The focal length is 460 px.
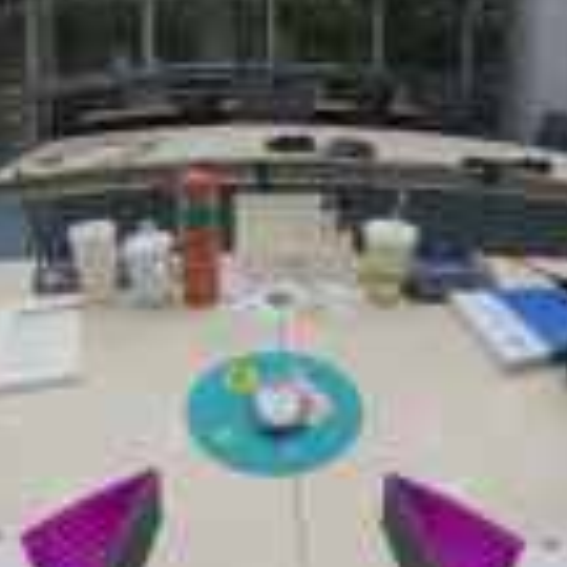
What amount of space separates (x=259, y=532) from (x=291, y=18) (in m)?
5.421

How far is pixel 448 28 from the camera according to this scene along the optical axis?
4.956m

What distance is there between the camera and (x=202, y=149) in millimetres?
1959

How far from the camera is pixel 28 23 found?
3854 millimetres

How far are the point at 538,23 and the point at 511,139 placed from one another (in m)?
1.225

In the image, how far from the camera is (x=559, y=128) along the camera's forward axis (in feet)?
10.465

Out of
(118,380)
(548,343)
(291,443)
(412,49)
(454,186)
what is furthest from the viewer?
(412,49)

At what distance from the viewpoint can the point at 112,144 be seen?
2184mm

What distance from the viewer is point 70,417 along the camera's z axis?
52.7cm

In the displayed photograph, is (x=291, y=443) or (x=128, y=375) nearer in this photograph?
(x=291, y=443)

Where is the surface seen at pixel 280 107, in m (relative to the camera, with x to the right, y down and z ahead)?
(-0.012, -1.079, 2.675)

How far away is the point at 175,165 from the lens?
181.7 cm

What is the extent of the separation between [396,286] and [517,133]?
3892mm

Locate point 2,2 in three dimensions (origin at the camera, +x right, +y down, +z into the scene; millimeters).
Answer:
(-3125, -3245, 3673)

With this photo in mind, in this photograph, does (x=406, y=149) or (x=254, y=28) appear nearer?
(x=406, y=149)

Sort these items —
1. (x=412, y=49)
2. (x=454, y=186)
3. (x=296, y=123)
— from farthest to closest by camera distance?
1. (x=412, y=49)
2. (x=296, y=123)
3. (x=454, y=186)

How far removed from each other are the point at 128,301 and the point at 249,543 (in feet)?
1.698

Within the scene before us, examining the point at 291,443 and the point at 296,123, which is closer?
the point at 291,443

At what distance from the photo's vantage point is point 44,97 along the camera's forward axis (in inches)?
171.00

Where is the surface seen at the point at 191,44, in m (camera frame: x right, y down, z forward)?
(-1.013, -2.705, 4.609)

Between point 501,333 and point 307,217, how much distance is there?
435mm

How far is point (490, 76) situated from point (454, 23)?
0.890m

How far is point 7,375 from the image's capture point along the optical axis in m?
0.573
